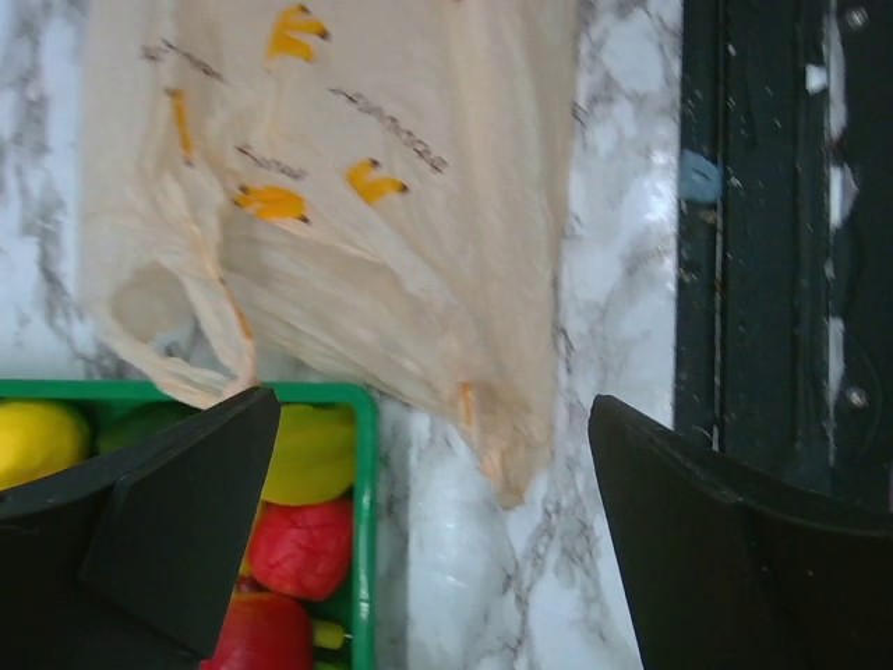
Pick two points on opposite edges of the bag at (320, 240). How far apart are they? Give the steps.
Physical size ≈ 28.8 cm
Edges: (82, 227), (557, 253)
Size in pixels = √((557 − 82)² + (253 − 227)²) = 476 px
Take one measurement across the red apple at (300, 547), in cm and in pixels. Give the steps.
Physical size ≈ 5.2 cm
Edges: (300, 507), (300, 598)
Size in pixels = 598 − 507 = 91 px
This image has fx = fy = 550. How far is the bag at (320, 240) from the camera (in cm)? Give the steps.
Distance = focal length × physical size ÷ size in pixels = 550 × 28.8 ÷ 476 = 33.3 cm
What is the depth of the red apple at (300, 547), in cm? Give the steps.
Distance = focal length × physical size ÷ size in pixels = 550 × 5.2 ÷ 91 = 31.4 cm
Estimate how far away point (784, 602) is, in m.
0.061
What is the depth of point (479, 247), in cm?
33.6
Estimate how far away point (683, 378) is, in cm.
35.1
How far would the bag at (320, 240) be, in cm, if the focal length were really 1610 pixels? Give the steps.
Distance = focal length × physical size ÷ size in pixels = 1610 × 28.8 ÷ 476 = 97.4 cm
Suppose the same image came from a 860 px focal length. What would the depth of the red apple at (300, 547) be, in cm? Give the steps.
Distance = focal length × physical size ÷ size in pixels = 860 × 5.2 ÷ 91 = 49.1 cm
